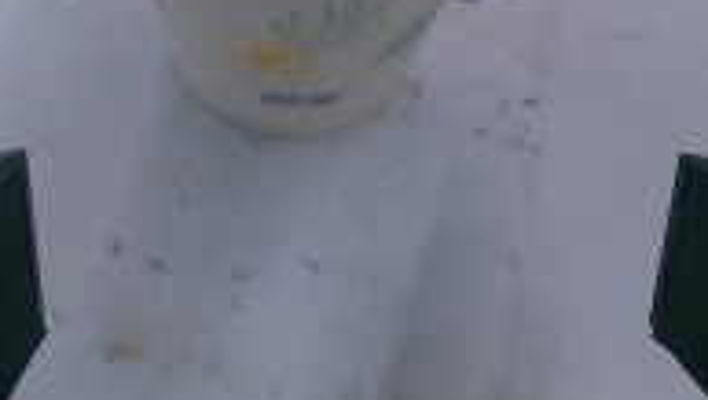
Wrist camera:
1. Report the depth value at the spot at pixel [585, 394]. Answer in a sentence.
That's 0.153 metres.
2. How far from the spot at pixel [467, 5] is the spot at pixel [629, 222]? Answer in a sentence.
I'd say 0.059 metres.
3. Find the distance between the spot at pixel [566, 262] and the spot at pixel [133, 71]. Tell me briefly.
Close to 0.097 metres.
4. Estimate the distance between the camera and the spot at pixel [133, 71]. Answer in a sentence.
It's about 0.166 metres away.
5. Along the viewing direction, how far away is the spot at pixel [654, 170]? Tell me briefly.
Roughly 0.172 metres.
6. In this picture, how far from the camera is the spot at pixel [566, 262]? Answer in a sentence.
I'd estimate 0.162 metres.
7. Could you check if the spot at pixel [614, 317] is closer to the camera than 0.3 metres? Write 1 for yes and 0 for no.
1
